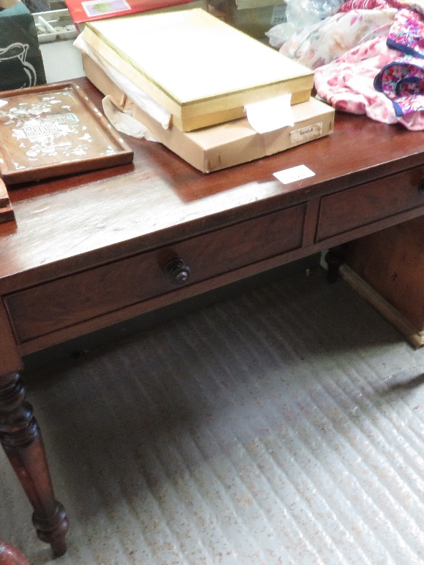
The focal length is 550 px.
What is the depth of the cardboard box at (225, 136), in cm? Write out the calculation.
Edge pixels: (87, 78), (334, 127)
True size ≈ 38.7 cm
Size in the image = √((334 - 87)² + (127 - 78)²) = 252 px
Distance from the camera = focal length · true size / size in the image = 550 · 38.7 / 252 = 84.5 cm
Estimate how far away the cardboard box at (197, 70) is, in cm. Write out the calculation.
Edge pixels: (83, 32), (312, 86)
True size ≈ 38.5 cm
Size in the image = √((312 - 83)² + (86 - 32)²) = 235 px
Distance from the camera = focal length · true size / size in the image = 550 · 38.5 / 235 = 90.1 cm
